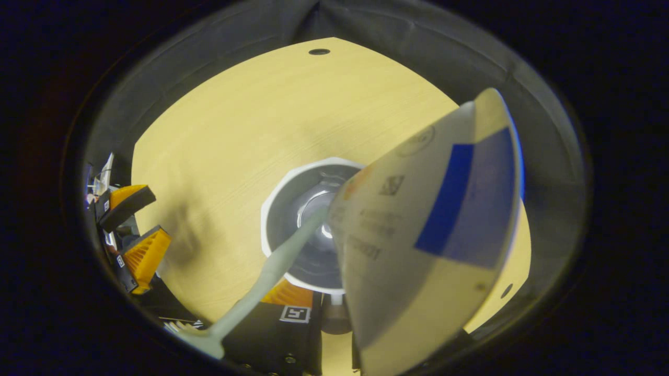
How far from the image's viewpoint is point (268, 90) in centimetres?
23.2

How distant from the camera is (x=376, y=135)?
217 mm

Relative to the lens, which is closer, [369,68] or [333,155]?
[333,155]

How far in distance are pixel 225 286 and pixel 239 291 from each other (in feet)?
0.09

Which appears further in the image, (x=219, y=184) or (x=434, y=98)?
(x=434, y=98)

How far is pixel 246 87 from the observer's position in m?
0.23

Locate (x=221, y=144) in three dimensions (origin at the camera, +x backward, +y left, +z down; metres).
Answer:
(-0.209, 0.178, -0.085)

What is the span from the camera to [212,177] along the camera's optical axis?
199 mm

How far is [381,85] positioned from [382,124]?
10.8 cm

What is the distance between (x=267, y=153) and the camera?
0.21 m

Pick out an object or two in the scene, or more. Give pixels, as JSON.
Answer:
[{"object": "tube", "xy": [429, 235]}, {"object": "cup", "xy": [274, 209]}, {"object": "toothbrush", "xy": [261, 282]}]

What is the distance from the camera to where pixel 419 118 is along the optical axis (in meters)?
0.23

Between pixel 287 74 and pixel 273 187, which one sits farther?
pixel 287 74

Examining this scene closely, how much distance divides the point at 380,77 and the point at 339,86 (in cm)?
9.4

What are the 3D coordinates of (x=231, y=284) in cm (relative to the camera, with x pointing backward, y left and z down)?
(-17.0, 14.9, 15.0)

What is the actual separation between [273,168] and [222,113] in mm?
181

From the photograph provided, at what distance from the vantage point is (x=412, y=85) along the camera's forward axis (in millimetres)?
243

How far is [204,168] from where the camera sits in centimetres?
20.1
